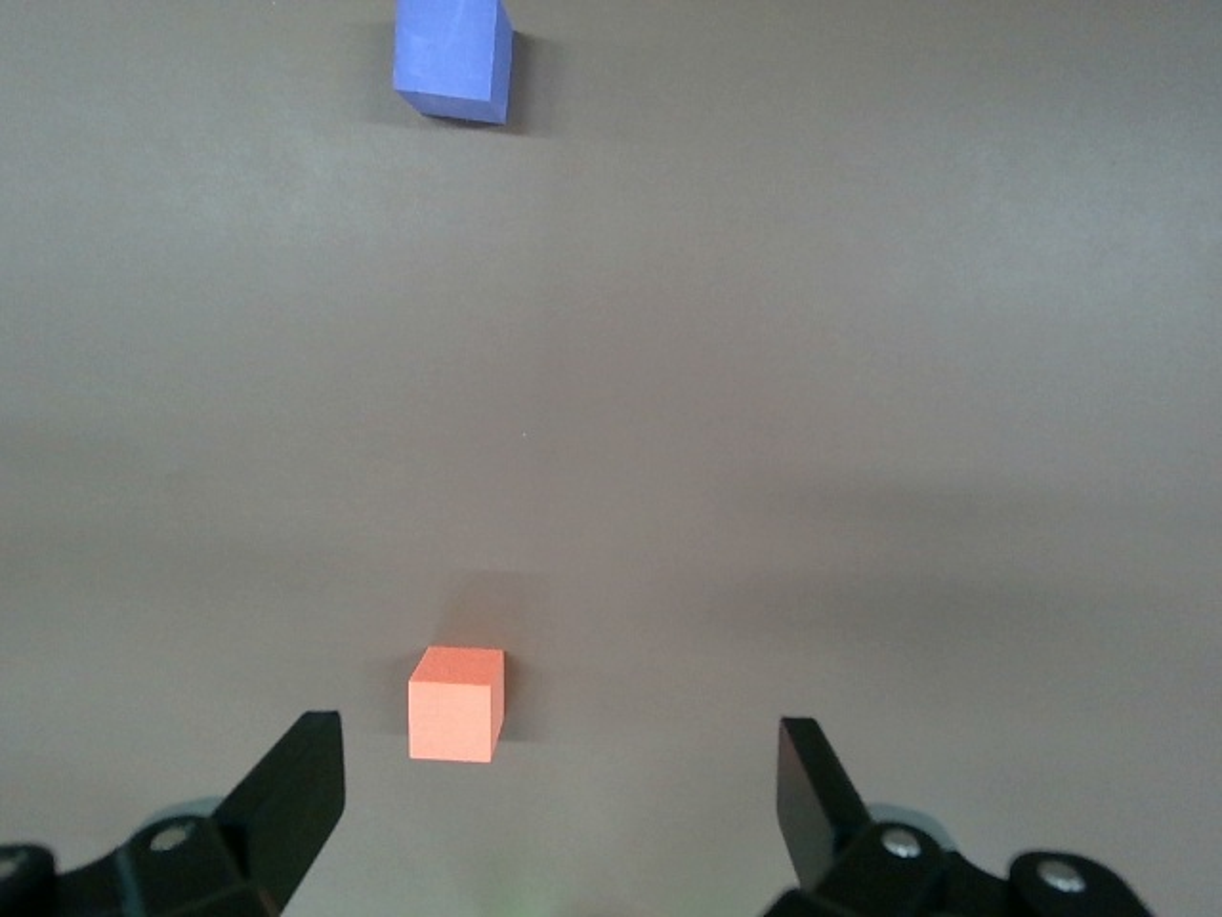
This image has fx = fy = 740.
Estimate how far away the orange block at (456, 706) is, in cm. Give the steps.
Actual size ~ 8.5 cm
Opposite edges: (456, 646), (456, 761)
Size in the image = 761 - 646 = 115 px
Distance from the camera = focal length * actual size / size in the image = 740 * 8.5 / 115 = 54.7 cm
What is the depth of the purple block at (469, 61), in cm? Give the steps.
Actual size ~ 7.5 cm
Opposite edges: (394, 58), (513, 63)
Size in the image = sqrt((513 - 394)**2 + (63 - 58)**2) = 119 px
Distance from the camera = focal length * actual size / size in the image = 740 * 7.5 / 119 = 46.6 cm
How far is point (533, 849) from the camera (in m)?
0.63
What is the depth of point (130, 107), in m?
0.50
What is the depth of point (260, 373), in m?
0.54
